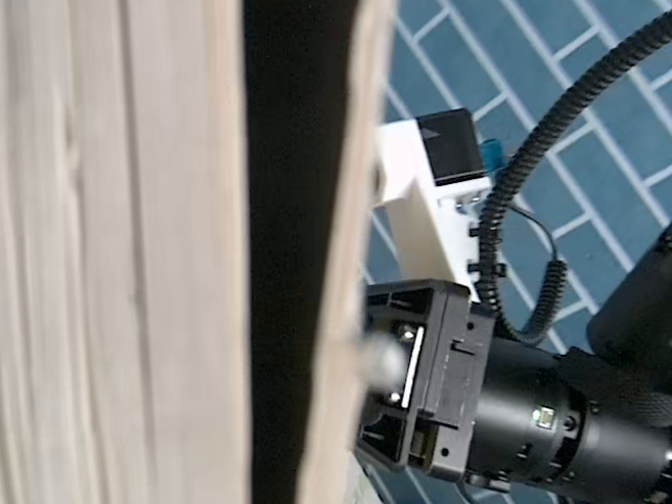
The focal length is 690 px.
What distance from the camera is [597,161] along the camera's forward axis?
2.337 feet

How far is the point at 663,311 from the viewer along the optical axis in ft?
0.95

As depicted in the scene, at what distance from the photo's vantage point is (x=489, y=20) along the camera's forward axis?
0.71 m

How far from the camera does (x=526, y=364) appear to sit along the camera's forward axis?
1.014ft

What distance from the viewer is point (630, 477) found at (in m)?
0.32

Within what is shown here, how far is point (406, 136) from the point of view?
0.30 meters

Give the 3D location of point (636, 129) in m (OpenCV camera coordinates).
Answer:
(0.241, -0.096, 0.696)

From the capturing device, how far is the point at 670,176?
2.280 feet

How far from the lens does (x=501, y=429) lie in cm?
29.6

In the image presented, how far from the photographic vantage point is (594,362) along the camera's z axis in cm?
31.1
